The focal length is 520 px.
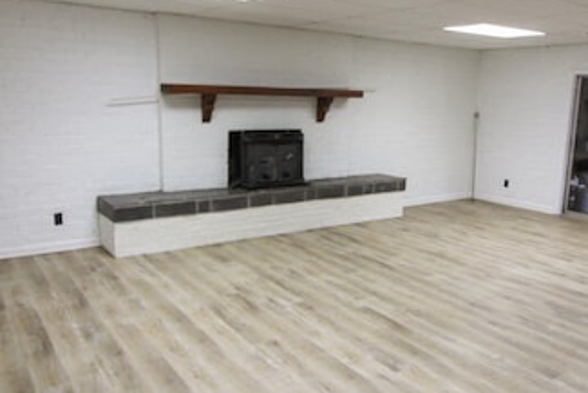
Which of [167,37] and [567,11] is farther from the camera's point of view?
[167,37]

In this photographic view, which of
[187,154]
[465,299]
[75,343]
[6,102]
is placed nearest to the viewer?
[75,343]

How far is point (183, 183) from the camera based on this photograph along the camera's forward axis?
577 cm

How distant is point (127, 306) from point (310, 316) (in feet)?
4.39

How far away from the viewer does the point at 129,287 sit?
4.25 meters

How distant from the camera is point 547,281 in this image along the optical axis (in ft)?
14.7

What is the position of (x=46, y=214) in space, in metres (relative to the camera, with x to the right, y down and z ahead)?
(-2.35, 0.18, 5.09)

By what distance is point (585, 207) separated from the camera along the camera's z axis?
7.18 meters

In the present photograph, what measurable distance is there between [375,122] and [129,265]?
3.92 metres

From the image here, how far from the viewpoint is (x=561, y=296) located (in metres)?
4.12

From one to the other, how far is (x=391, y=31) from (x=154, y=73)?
2754 mm

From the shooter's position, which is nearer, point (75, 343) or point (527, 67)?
point (75, 343)

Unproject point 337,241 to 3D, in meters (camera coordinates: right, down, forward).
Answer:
(0.49, 0.50, 5.68)

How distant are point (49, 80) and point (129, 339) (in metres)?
2.81

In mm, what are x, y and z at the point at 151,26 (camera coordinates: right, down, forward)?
(-1425, -1708, 5334)

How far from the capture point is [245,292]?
13.6 ft

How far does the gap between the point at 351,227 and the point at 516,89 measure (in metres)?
3.50

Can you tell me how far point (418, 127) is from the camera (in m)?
7.65

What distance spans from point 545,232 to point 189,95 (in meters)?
4.50

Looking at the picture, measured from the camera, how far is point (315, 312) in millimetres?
3773

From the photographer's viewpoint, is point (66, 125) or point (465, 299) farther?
point (66, 125)

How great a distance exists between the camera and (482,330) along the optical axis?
348 centimetres

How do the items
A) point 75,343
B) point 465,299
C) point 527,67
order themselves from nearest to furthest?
point 75,343
point 465,299
point 527,67
